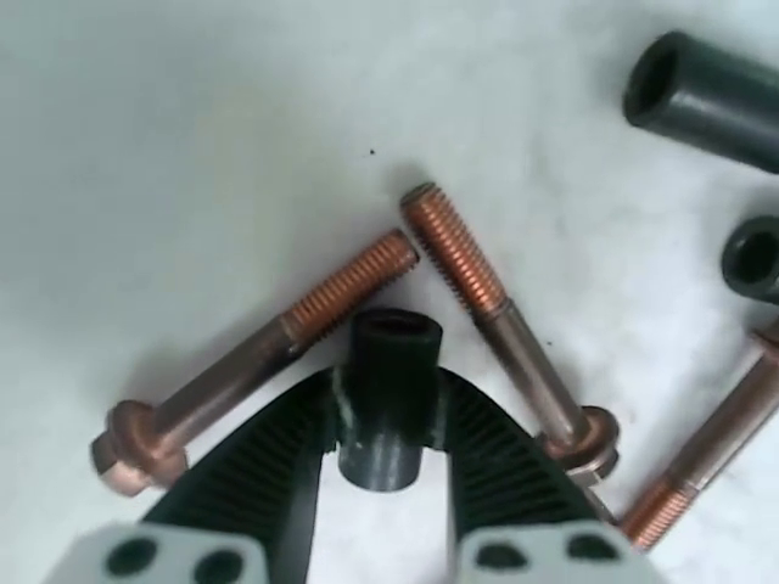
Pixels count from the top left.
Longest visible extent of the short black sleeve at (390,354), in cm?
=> 4.2 centimetres
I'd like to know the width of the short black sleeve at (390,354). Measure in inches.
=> 1.0 inches
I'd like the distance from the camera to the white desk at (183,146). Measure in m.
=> 0.124 metres
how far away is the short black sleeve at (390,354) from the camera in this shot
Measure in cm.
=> 11.5 centimetres
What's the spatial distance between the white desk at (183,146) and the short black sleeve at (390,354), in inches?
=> 2.6 inches
